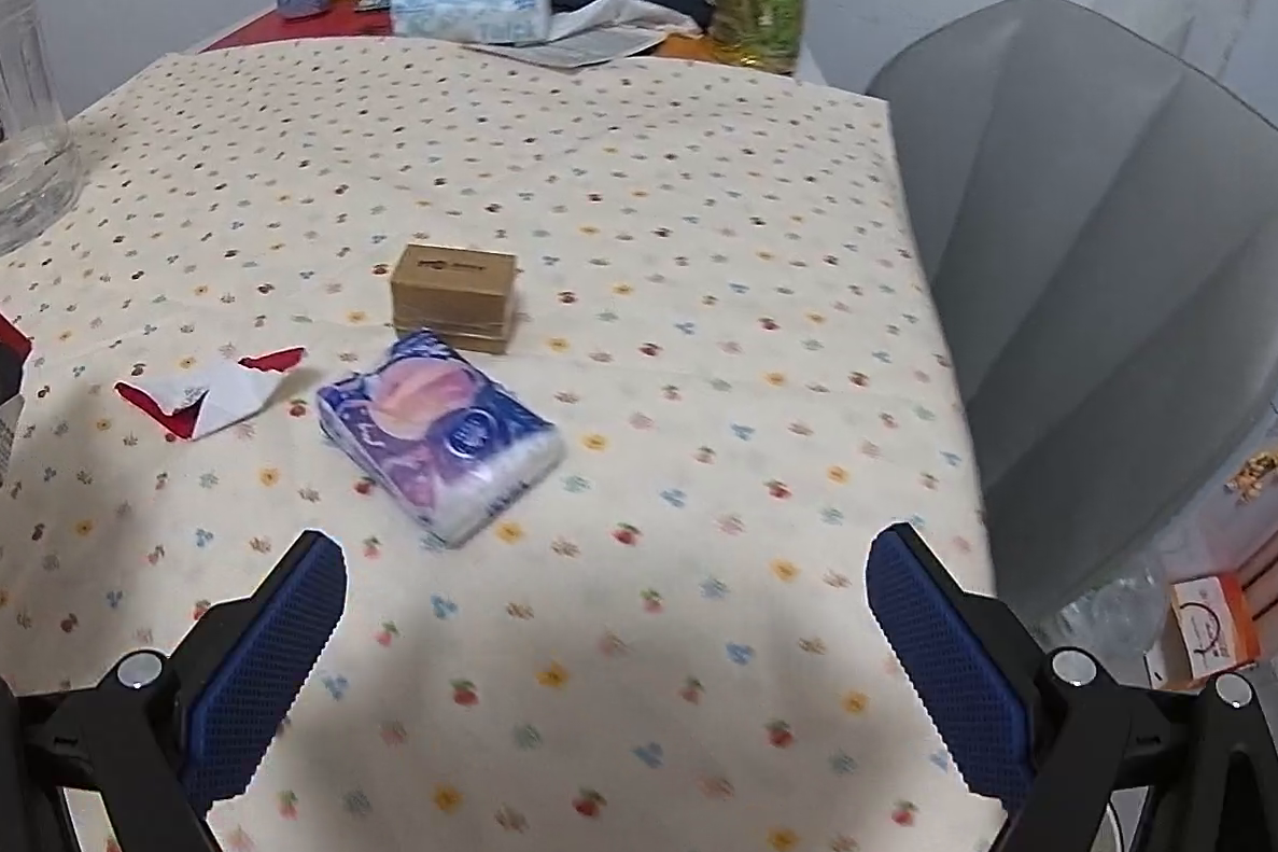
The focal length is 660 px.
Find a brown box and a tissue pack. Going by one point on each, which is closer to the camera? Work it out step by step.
Brown box: at (455, 294), depth ≈ 24.2 cm
Tissue pack: at (443, 434), depth ≈ 20.4 cm
Comparison: 20.4 < 24.2
Closer to the camera: tissue pack
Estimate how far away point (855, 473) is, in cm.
22.9
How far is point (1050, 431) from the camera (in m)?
0.469
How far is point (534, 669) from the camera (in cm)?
17.0
